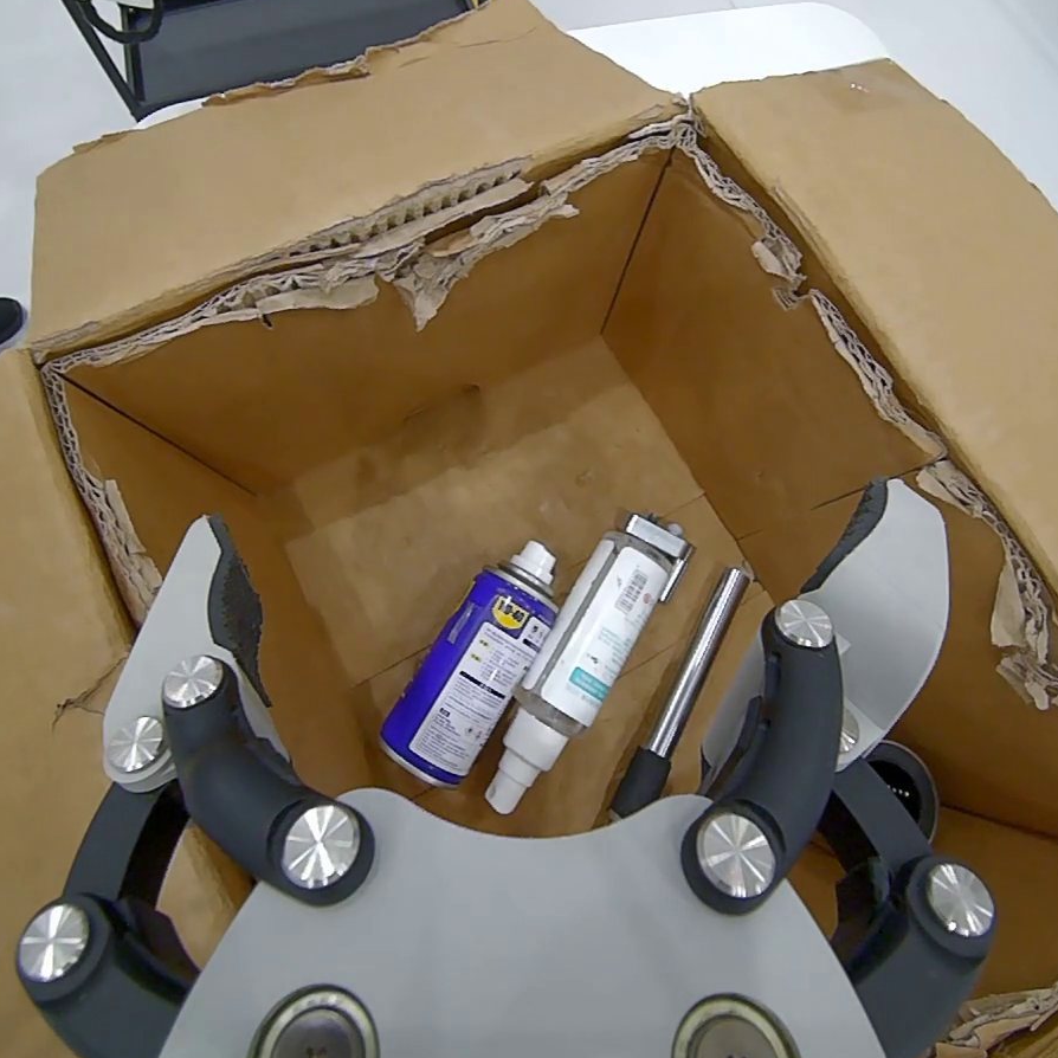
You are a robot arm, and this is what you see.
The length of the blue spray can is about 0.112 meters.
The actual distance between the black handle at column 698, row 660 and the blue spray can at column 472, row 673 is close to 0.118 meters.
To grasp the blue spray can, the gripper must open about 0.042 meters.
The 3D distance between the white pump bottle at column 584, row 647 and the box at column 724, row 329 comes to 0.156 meters.
